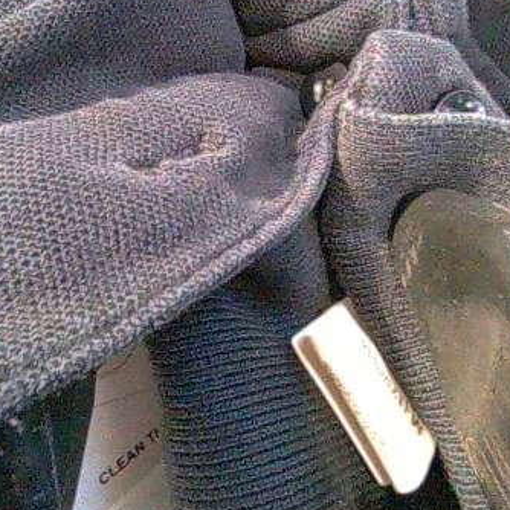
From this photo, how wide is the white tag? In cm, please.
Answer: 1.0 cm
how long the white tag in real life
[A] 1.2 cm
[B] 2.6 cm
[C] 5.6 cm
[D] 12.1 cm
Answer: B
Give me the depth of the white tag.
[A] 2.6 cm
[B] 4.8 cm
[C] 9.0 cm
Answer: C
